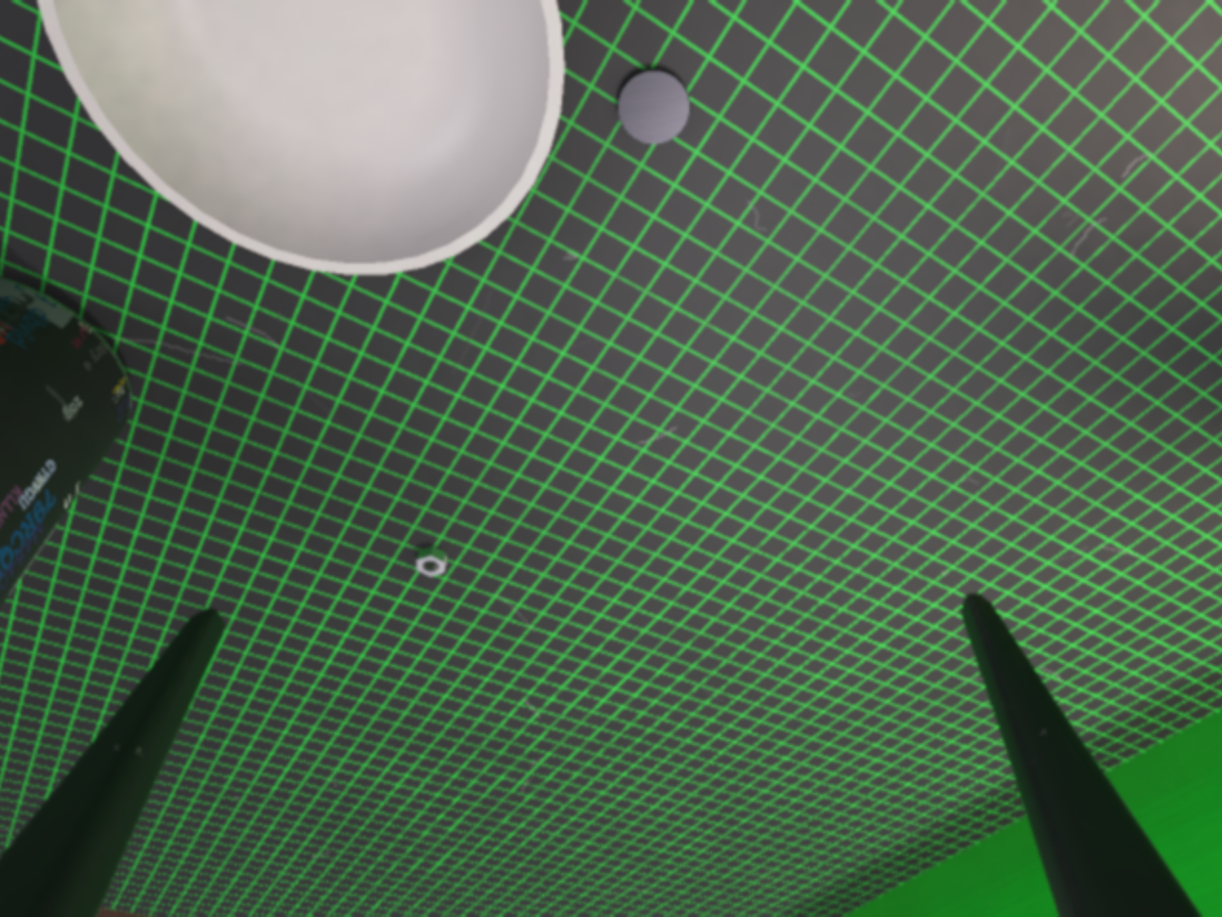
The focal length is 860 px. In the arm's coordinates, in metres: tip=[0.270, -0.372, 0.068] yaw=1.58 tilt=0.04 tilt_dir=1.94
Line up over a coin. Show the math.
Coin: at (653, 106)
Where the gripper would land: (604, 111)
Gap right in the image ~ 0.012 m
Gap up in the image ~ 0.001 m
Image right, in the arm's axes = (cos(yaw), sin(yaw)) = (cos(1.58), sin(1.58)) = (-0.009, 1.000)
Image up, in the arm's axes = (-sin(yaw), cos(yaw)) = (-1.000, -0.009)
Move = gap right * image right + gap up * image up = 0.012 * (-0.009, 1.000) + 0.001 * (-1.000, -0.009) = (-0.001, 0.012) m
Goal = tip + move = (0.270, -0.372) + (-0.001, 0.012) = (0.269, -0.360) m
Length of the move = sqrt((-0.001)**2 + 0.012**2) = 0.012 m
Lined up to begin with (within 0.02 m)? 0.012 < 0.02, so yes
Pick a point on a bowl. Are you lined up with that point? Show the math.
Bowl: at (325, 115)
Where the gripper would land: (604, 111)
Gap right in the image ~ -0.068 m
Gap up in the image ~ 0.004 m
Image right, in the arm's axes = (cos(yaw), sin(yaw)) = (cos(1.58), sin(1.58)) = (-0.009, 1.000)
Image up, in the arm's axes = (-sin(yaw), cos(yaw)) = (-1.000, -0.009)
Move = gap right * image right + gap up * image up = -0.068 * (-0.009, 1.000) + 0.004 * (-1.000, -0.009) = (-0.003, -0.068) m
Goal = tip + move = (0.270, -0.372) + (-0.003, -0.068) = (0.267, -0.440) m
Length of the move = sqrt((-0.003)**2 + (-0.068)**2) = 0.068 m
Lined up (within 0.02 m)? 0.068 >= 0.02, so no
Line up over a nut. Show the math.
Nut: at (434, 564)
Where the gripper would land: (604, 111)
Gap right in the image ~ -0.075 m
Gap up in the image ~ -0.162 m
Image right, in the arm's axes = (cos(yaw), sin(yaw)) = (cos(1.58), sin(1.58)) = (-0.009, 1.000)
Image up, in the arm's axes = (-sin(yaw), cos(yaw)) = (-1.000, -0.009)
Move = gap right * image right + gap up * image up = -0.075 * (-0.009, 1.000) + (-0.162) * (-1.000, -0.009) = (0.163, -0.074) m
Goal = tip + move = (0.270, -0.372) + (0.163, -0.074) = (0.433, -0.446) m
Length of the move = sqrt(0.163**2 + (-0.074)**2) = 0.179 m
Lined up to begin with (within 0.02 m)? 0.179 >= 0.02, so no
